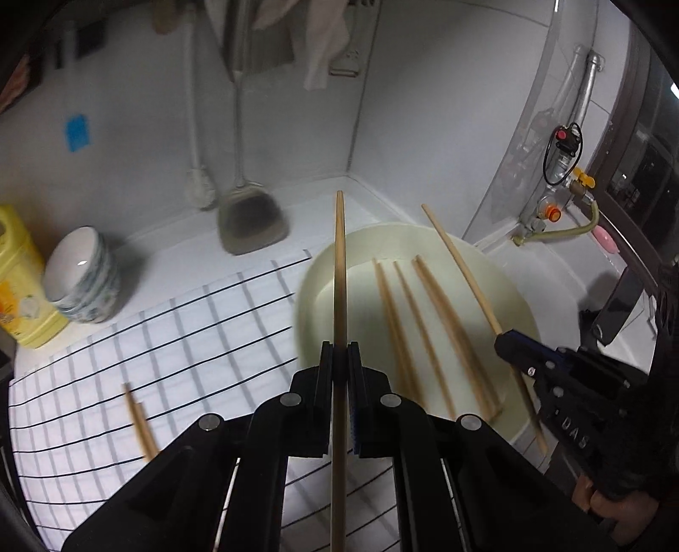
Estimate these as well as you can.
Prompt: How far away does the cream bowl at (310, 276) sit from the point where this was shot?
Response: 25.9 centimeters

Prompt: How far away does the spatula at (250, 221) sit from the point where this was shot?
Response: 32.3 centimeters

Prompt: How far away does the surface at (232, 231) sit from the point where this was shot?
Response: 31.8 centimeters

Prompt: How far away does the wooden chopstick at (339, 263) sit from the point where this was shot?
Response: 15.1 centimeters

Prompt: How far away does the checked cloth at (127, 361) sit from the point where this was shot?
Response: 22.1 centimeters

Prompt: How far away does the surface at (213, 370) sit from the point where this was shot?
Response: 24.7 centimeters

